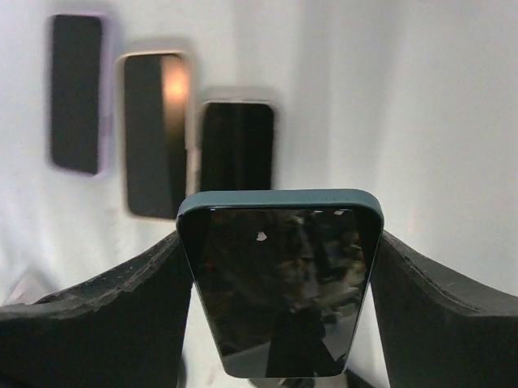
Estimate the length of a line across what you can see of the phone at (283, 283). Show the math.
Real size ≈ 6.6 cm
Endpoints: (196, 285), (367, 283)
Size in pixels = √((367 − 196)² + (285 − 283)²) = 171 px
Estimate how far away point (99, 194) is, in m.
0.350
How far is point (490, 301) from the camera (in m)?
0.071
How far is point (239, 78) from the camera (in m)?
0.290
